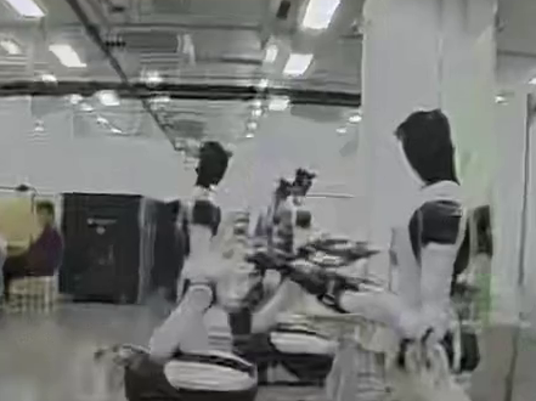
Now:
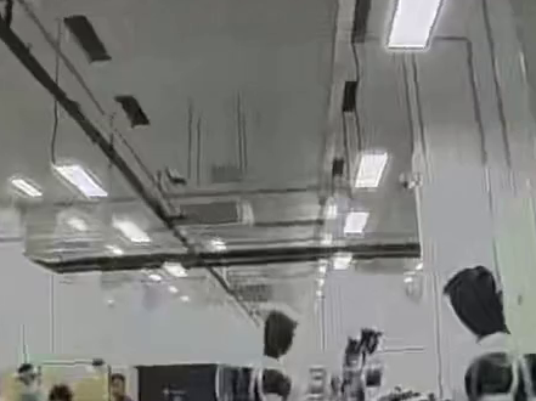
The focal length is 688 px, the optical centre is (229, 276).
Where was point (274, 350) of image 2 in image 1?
[206, 180]
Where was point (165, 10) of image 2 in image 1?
out of view
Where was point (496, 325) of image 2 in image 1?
[446, 173]
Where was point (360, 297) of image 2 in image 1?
[293, 142]
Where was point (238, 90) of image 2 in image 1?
out of view
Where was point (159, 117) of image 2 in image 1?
out of view
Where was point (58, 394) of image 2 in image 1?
out of view
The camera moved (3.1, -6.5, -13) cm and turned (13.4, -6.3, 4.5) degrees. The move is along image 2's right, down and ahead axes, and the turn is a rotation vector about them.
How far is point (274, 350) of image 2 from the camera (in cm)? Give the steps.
In image 1: (206, 180)
Lens distortion: small
Corrected for the turn = (206, 180) rotated by (-13.4, 6.3, -4.5) degrees = (281, 341)
Parallax in y = 341 - 350 = -9 px, too small to triangulate
Estimated depth ≈ 381.6 cm
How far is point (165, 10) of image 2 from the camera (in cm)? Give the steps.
In image 1: out of view, so can't triangulate
Estimated depth ≈ 707.9 cm
